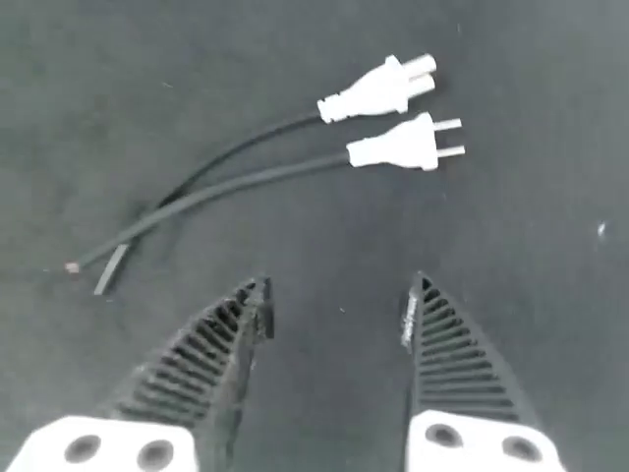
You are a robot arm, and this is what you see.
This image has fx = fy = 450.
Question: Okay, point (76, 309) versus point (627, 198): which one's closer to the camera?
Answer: point (76, 309)

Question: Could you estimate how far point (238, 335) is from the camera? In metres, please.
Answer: 0.107 m

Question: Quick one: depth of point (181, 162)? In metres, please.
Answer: 0.195 m

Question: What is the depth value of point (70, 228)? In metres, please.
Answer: 0.190 m

